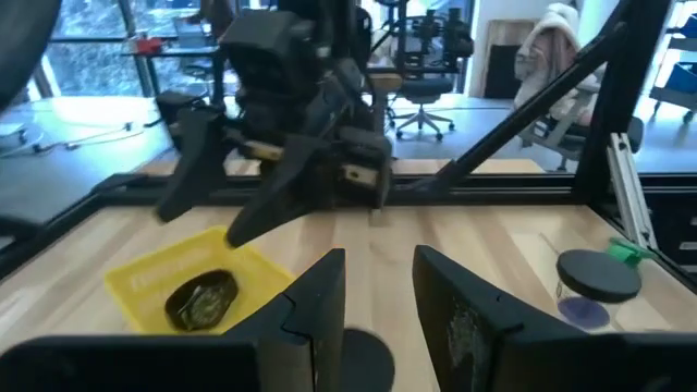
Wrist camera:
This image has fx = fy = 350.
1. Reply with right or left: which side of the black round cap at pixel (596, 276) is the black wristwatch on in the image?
left
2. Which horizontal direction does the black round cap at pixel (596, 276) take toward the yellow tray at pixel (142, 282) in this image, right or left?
left
